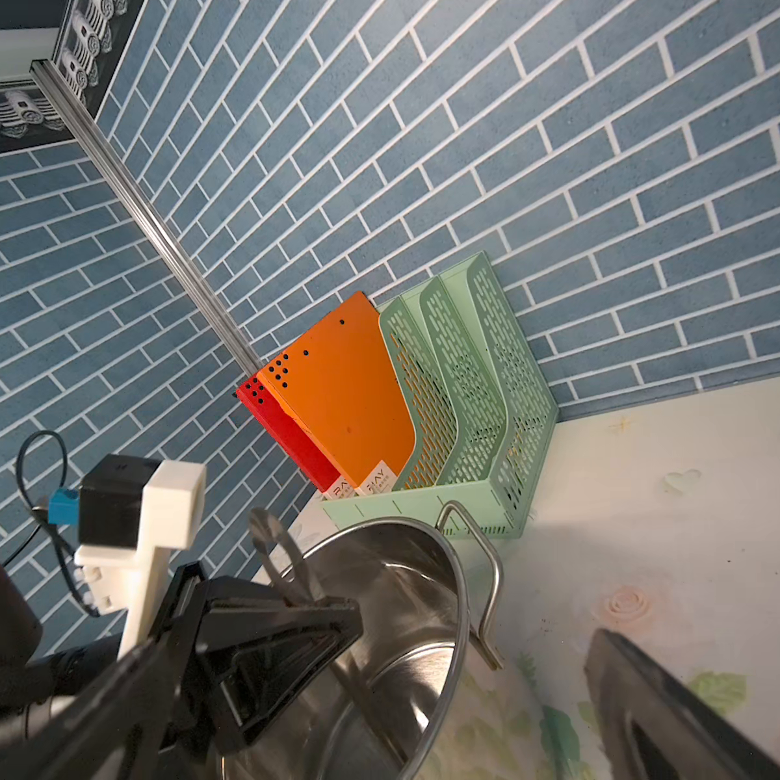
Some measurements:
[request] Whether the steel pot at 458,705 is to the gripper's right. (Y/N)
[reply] Y
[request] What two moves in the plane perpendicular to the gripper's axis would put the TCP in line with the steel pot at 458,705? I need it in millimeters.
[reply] Go 54 millimeters to the right and 181 millimeters down.
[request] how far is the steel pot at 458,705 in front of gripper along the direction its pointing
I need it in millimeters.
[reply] 98 millimeters more.
